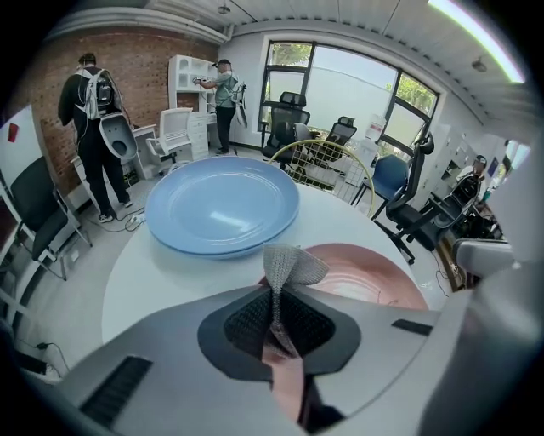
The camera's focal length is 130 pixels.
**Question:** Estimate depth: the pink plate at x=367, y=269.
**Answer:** 15.0 cm

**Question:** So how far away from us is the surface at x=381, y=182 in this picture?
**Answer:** 128.3 cm

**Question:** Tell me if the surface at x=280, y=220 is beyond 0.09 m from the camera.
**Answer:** yes

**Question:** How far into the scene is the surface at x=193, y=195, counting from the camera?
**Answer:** 21.7 cm

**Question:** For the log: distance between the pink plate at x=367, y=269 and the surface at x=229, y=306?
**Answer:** 17.8 cm

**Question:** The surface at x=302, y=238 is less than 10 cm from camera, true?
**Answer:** no

